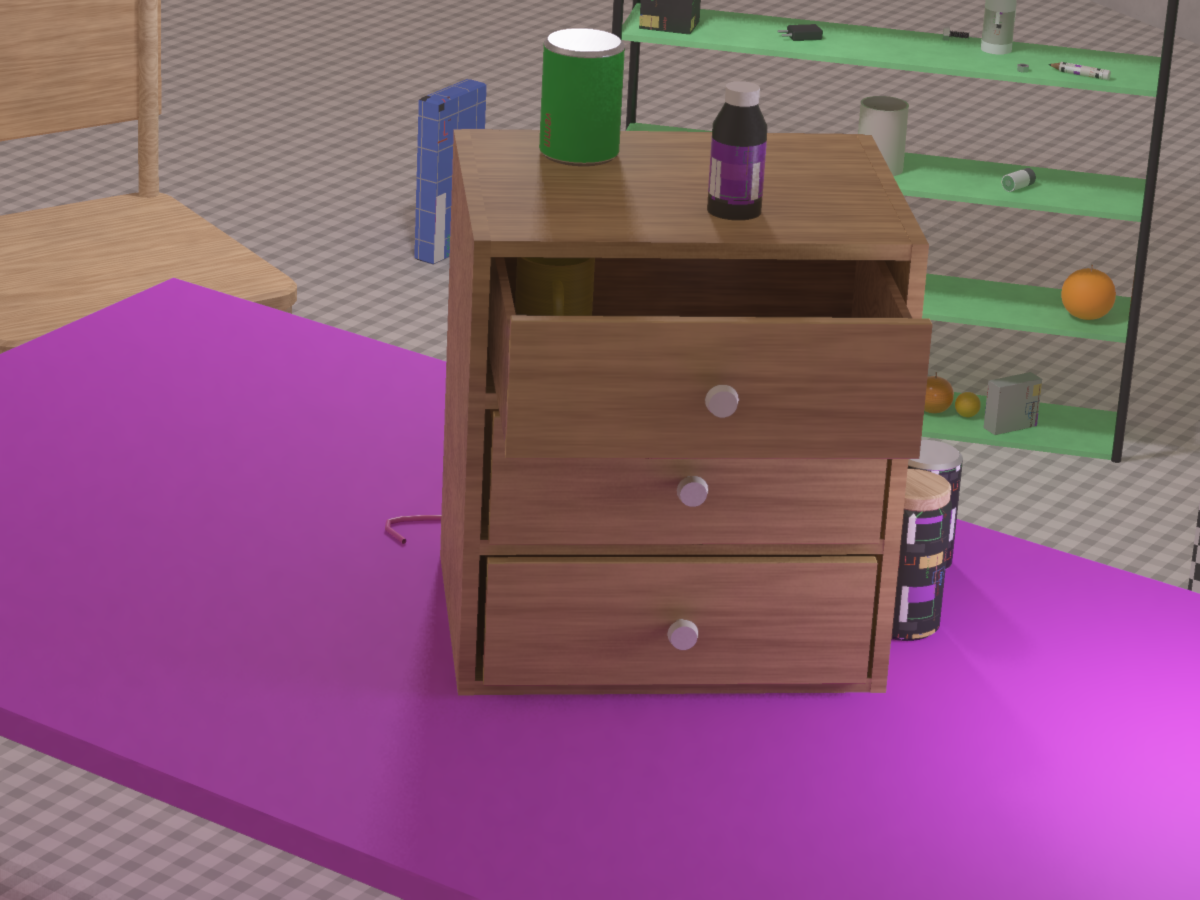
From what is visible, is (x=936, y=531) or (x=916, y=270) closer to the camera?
(x=916, y=270)

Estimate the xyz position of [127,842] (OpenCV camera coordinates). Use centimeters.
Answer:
(-55.9, 46.5, 393.8)

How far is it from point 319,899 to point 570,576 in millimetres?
992

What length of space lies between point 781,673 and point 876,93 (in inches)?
146.49

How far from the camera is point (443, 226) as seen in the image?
5.666 metres

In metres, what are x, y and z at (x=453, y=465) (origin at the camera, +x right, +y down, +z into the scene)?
(-0.137, 0.014, 3.110)

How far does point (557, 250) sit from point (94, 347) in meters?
1.016

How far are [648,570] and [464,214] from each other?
0.360 meters

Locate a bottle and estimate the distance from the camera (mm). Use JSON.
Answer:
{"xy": [738, 155], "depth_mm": 2909}

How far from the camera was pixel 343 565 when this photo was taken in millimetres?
3271

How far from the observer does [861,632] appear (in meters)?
3.045

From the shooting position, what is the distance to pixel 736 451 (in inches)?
110.76

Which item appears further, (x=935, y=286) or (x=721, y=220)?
(x=935, y=286)

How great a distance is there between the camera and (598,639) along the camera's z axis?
3020mm

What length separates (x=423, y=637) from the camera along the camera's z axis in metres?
3.142

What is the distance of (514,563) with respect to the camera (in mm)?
2979

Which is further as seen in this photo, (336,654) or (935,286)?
(935,286)

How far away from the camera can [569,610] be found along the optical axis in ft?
9.857
